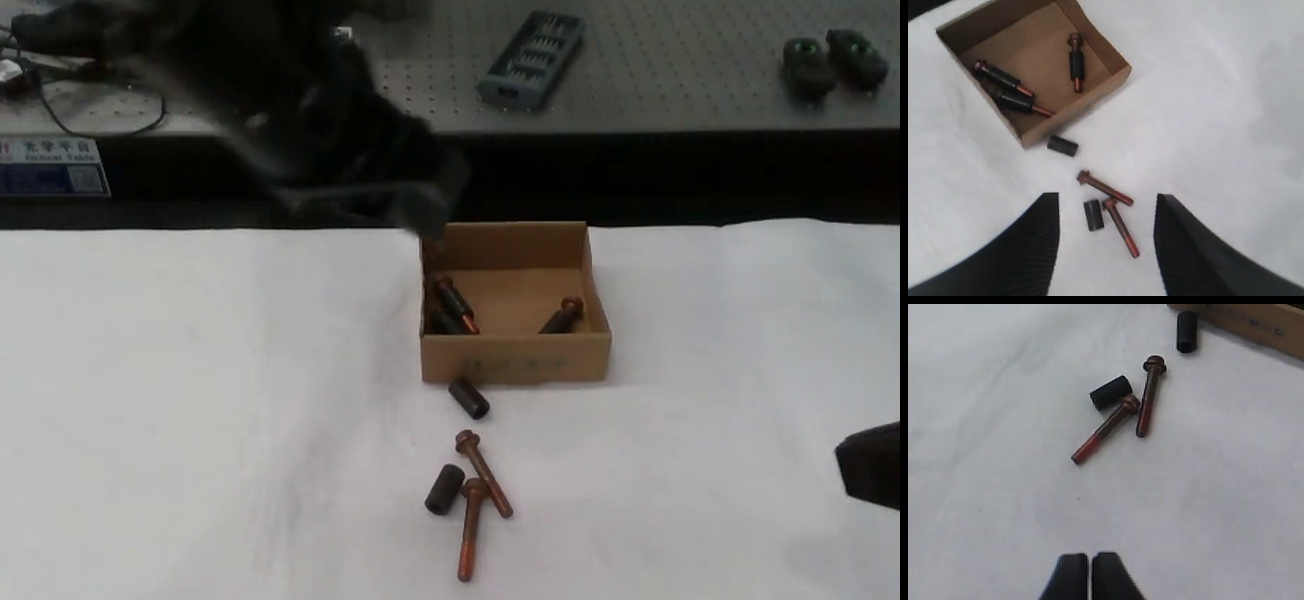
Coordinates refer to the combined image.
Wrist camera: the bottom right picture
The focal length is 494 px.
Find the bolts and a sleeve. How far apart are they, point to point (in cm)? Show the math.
Bolts: pixel (1104, 430), depth ≈ 40.6 cm
Sleeve: pixel (1111, 392), depth ≈ 41.6 cm
Difference across the image ≈ 3.3 cm
Depth difference = 41.6 - 40.6 = 1.0 cm
Distance = √(difference across the image² + depth difference²) = √(3.3² + 1.0²) = 3.4 cm
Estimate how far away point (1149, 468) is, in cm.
39.4
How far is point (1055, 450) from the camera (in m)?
0.418
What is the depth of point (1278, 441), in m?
0.383
